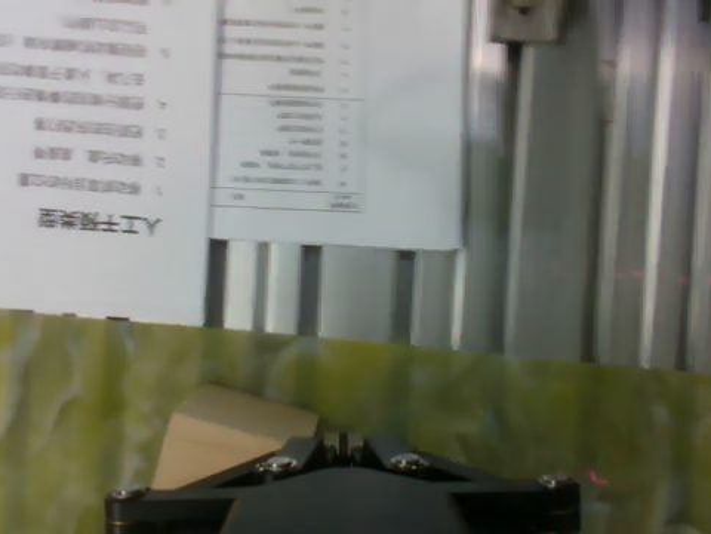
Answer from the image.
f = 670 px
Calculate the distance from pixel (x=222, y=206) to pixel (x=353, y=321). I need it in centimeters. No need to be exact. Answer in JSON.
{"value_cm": 7}
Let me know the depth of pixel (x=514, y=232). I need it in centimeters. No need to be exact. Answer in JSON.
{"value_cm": 28}
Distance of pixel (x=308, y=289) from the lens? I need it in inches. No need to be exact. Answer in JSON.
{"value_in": 11}
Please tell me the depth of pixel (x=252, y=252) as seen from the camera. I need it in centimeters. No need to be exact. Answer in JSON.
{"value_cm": 28}
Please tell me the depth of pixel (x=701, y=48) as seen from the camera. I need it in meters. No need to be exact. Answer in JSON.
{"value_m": 0.28}
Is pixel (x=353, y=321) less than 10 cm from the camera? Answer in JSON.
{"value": false}
